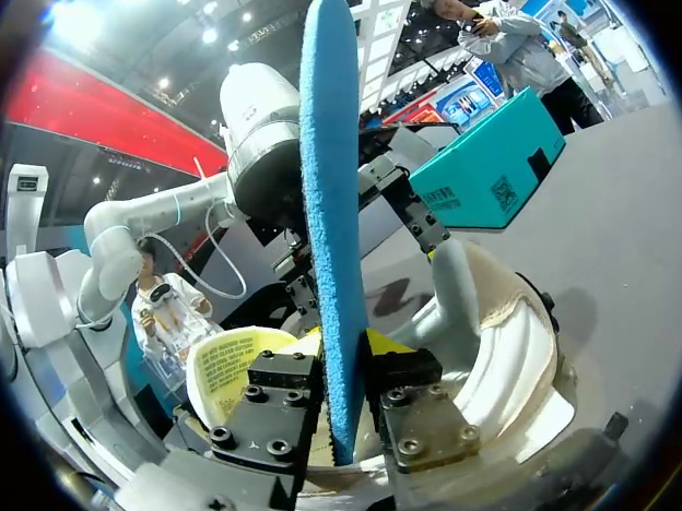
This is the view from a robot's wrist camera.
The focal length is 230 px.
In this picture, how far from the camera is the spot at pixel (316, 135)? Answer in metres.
approx. 0.062 metres

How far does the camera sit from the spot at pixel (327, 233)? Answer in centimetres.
approx. 6.8 centimetres

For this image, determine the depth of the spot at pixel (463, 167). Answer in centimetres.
approx. 27.7 centimetres

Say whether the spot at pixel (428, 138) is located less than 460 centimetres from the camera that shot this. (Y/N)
Y

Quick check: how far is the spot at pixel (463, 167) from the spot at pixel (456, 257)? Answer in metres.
approx. 0.259 metres

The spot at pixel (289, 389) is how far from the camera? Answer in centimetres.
approx. 7.1 centimetres

